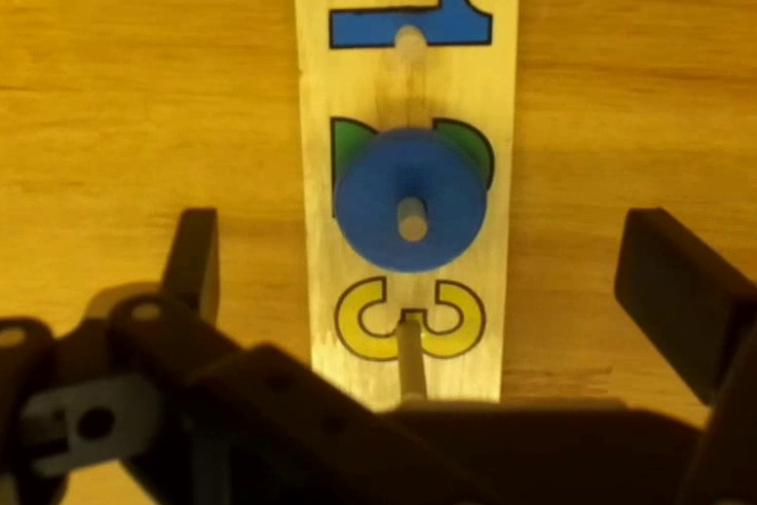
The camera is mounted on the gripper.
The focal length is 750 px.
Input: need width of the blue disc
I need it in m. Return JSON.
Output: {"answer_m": 0.038}
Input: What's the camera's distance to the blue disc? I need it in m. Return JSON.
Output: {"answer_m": 0.188}
